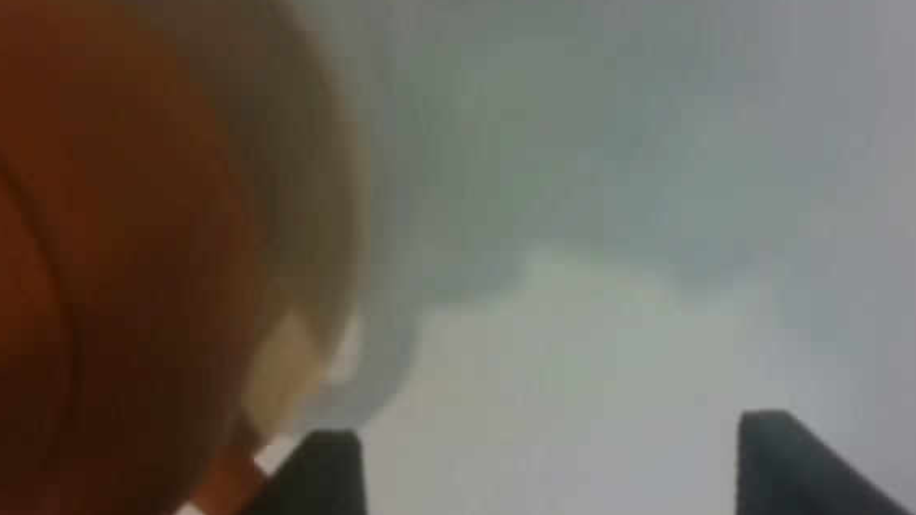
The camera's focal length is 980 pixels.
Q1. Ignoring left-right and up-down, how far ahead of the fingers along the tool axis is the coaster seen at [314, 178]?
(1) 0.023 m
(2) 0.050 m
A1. 2

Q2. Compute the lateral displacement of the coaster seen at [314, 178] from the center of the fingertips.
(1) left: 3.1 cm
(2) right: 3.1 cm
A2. 1

